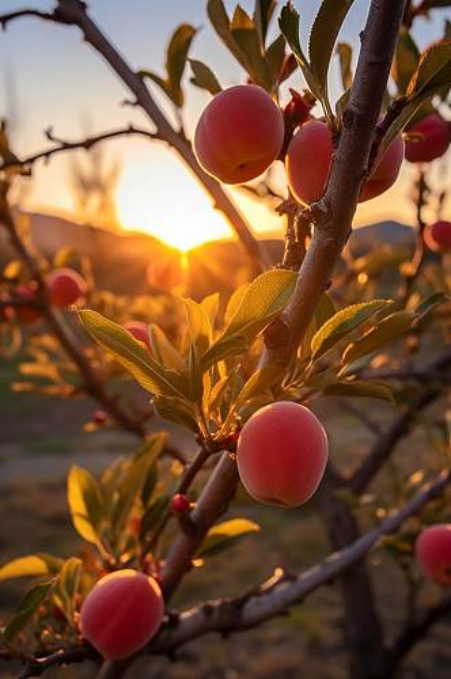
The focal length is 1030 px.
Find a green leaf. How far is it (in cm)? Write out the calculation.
Position in the image: (133, 356)
Endpoints: (79, 311), (182, 397)
Size in pixels = sqrt((182 - 79)^2 + (397 - 311)^2) = 134 px
Real size: about 6.9 cm
Distance = focal length * real size / size in pixels = 1030 * 6.9 / 134 = 53.0 cm
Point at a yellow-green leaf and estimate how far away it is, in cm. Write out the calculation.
Position in the image: (84, 503)
Endpoints: (75, 465), (93, 542)
Size in pixels = sqrt((93 - 75)^2 + (542 - 465)^2) = 79 px
Real size: about 6.1 cm
Distance = focal length * real size / size in pixels = 1030 * 6.1 / 79 = 79.5 cm
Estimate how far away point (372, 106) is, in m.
0.51
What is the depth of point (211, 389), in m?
0.58
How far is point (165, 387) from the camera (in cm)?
55.1
